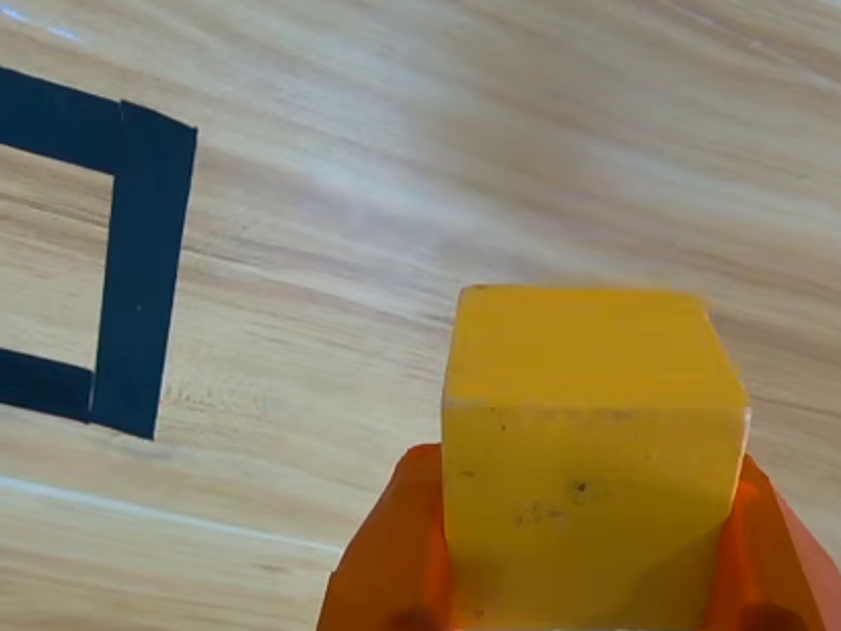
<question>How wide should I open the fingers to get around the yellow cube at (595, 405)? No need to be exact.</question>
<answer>4 cm</answer>
